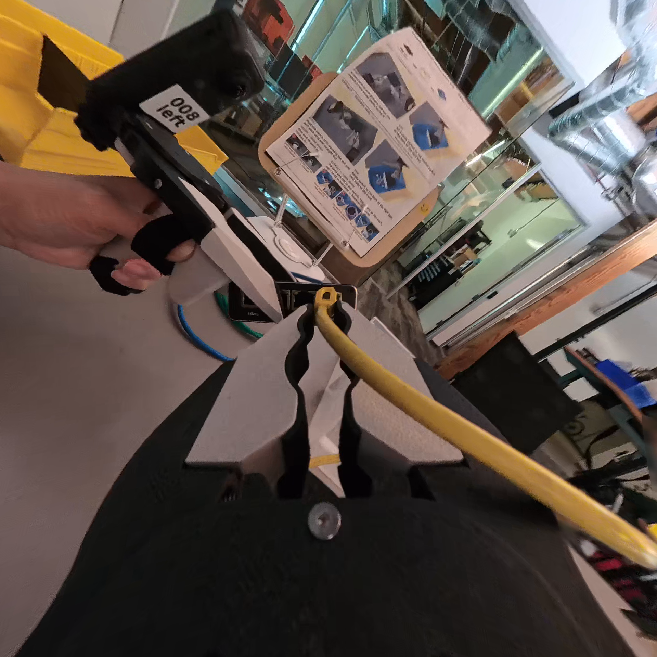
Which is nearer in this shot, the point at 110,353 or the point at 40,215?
the point at 40,215

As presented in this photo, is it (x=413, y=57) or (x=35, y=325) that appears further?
(x=413, y=57)

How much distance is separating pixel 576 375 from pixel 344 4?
6.357m

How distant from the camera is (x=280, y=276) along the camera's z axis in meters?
0.237

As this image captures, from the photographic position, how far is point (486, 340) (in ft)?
9.461

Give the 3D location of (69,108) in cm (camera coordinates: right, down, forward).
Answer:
(-37.0, -31.4, 39.4)

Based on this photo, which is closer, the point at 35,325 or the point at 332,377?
the point at 35,325

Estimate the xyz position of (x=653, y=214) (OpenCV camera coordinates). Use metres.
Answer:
(2.957, -1.036, 2.509)

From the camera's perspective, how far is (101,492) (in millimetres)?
195

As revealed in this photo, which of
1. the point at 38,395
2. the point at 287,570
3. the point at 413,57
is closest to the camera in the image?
the point at 287,570

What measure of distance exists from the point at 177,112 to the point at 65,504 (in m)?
0.271

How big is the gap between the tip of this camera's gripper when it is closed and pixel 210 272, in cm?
7.6

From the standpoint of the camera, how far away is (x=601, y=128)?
8.240 feet

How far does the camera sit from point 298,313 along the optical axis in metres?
0.123

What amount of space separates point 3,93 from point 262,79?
0.439 metres

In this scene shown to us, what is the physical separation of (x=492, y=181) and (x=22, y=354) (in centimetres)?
607.4

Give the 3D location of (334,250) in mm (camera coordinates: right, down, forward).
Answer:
(65, -835, 2970)

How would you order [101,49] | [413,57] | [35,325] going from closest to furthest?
[35,325] < [101,49] < [413,57]

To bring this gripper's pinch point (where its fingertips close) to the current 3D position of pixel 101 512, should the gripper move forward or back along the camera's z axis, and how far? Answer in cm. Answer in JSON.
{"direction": "back", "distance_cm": 9.9}

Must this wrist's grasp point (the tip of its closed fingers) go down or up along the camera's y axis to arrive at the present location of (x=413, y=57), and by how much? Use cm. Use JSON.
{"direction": "up", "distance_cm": 54.3}

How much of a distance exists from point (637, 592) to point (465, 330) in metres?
3.333

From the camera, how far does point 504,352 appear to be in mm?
943

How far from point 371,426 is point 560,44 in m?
3.202

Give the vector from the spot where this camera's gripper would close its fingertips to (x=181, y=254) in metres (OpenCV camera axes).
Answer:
(-0.088, -0.034, 0.014)

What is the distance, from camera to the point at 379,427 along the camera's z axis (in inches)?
2.84

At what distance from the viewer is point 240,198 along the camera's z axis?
2.289ft

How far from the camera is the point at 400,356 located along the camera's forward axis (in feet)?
0.318
